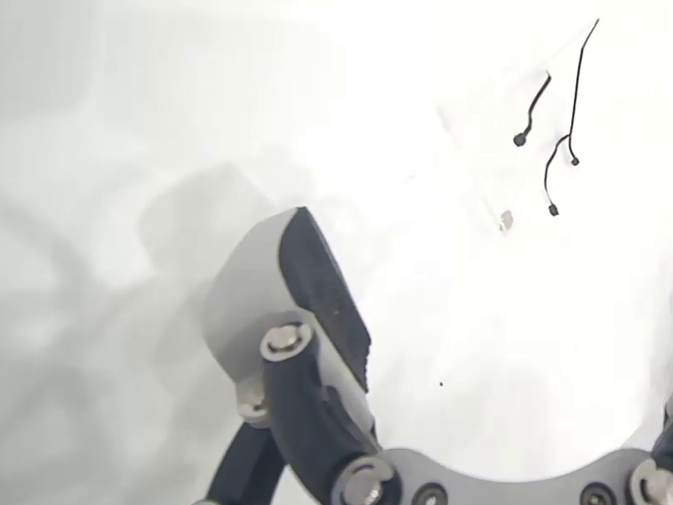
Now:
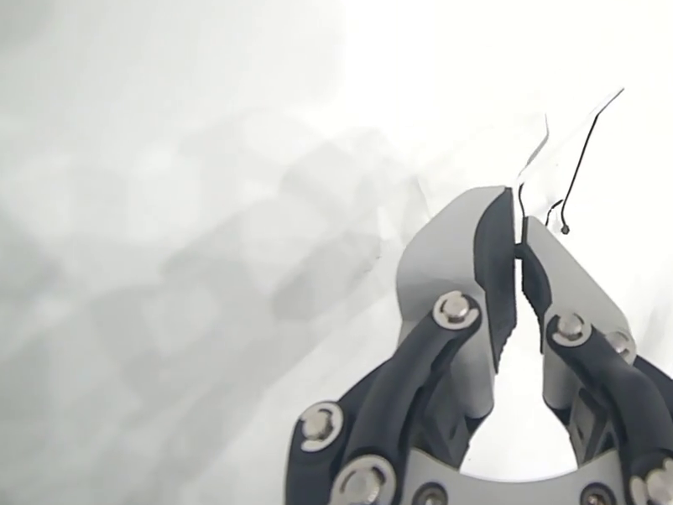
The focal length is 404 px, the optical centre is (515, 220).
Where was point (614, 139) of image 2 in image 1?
[612, 83]
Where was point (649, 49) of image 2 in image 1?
[636, 1]
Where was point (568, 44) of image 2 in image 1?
out of view
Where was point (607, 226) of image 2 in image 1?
[617, 165]
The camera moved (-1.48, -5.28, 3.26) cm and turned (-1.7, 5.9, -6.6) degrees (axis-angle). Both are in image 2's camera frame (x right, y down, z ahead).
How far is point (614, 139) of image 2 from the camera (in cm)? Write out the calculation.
In image 1: (612, 83)
Lens distortion: small
With the camera's turn undone = (612, 83) rotated by (1.7, -5.9, 6.6) degrees = (585, 82)
Disparity in y = 82 − 139 = -57 px
Pixels from centre = 82 − 220 = -138 px
Depth = (focal length × move down − pixels from centre × move ahead) / disparity = (404 × (-5.28) − (-138) × 3.26) / (-57) = (-2133.12 − (-449.88)) / (-57) = -1683.24 / (-57) = 29.5 cm
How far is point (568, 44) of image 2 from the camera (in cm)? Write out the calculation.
In image 1: out of view, so can't triangulate
Estimated depth ≈ 22.0 cm
